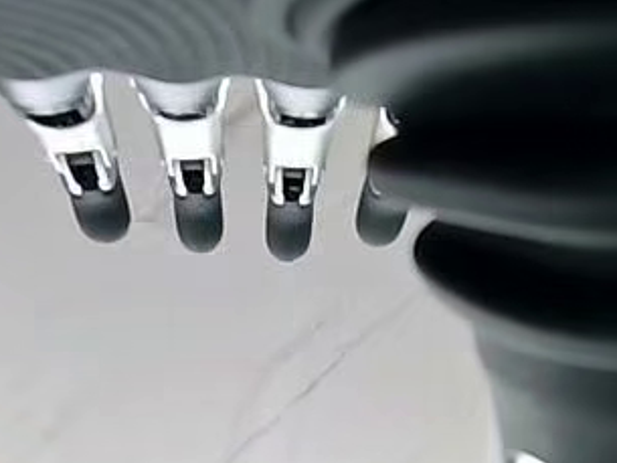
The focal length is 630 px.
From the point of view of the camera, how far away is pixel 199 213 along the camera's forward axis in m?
0.190

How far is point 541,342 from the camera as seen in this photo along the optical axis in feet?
0.257

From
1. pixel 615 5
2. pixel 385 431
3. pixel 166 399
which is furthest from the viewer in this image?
pixel 385 431

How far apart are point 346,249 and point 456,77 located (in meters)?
1.109

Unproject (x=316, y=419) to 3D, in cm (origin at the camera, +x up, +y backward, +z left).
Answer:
(-36.3, -117.8, -1.5)

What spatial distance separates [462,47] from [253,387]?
3.525ft

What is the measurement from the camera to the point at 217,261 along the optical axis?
3.340 ft

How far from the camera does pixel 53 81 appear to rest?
9.2 cm

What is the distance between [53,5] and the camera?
0.074 meters

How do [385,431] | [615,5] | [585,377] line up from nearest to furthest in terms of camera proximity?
[615,5] → [585,377] → [385,431]

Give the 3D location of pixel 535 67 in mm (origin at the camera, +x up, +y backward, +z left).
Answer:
(14, -59, -20)

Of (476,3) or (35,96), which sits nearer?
(476,3)

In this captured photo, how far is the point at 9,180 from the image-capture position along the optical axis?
2.741 feet

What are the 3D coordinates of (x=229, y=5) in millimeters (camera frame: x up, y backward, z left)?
(22, -68, 8)

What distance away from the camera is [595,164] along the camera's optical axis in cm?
6.0

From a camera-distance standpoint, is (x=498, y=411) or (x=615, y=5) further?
(x=498, y=411)

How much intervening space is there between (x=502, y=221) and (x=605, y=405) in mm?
37

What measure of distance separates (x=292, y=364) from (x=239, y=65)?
108.5cm

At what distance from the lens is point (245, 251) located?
1048 millimetres

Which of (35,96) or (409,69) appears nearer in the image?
(409,69)

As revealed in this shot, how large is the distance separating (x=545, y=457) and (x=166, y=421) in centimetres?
97.9

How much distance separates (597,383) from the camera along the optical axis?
0.082m

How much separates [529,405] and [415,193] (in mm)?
41
